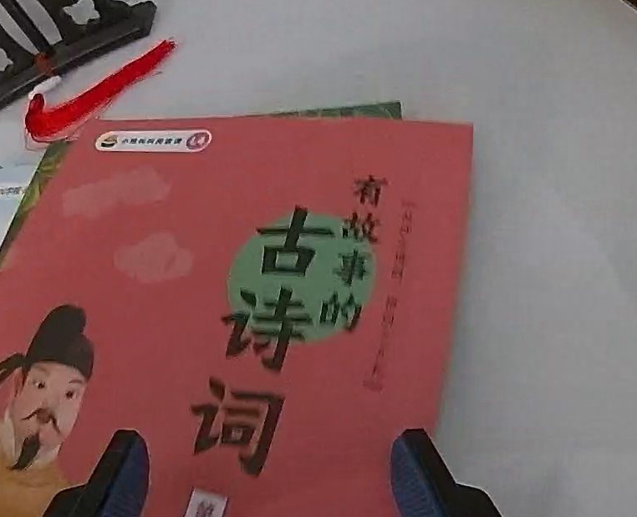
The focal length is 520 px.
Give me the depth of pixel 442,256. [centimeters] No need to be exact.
15 centimetres
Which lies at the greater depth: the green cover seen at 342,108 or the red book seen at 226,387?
the green cover
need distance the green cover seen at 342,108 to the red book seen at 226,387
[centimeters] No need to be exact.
12 centimetres
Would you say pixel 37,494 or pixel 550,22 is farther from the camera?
pixel 550,22
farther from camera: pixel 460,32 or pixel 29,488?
pixel 460,32
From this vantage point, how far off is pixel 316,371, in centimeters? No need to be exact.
14 centimetres
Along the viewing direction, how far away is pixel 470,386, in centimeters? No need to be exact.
14 centimetres
